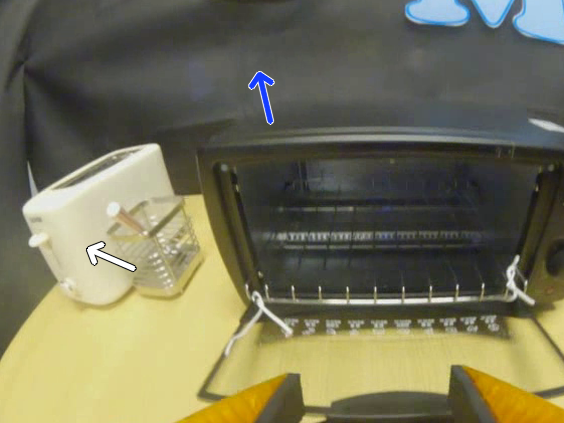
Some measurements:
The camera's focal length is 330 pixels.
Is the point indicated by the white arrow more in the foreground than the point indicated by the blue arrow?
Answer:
Yes.
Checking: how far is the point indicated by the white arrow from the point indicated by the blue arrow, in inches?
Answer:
About 16.2 inches.
